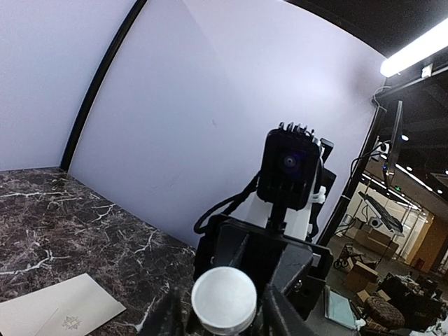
Measured at the fingertips, my distance to the envelope seen at (72,307) is 13.9 inches.
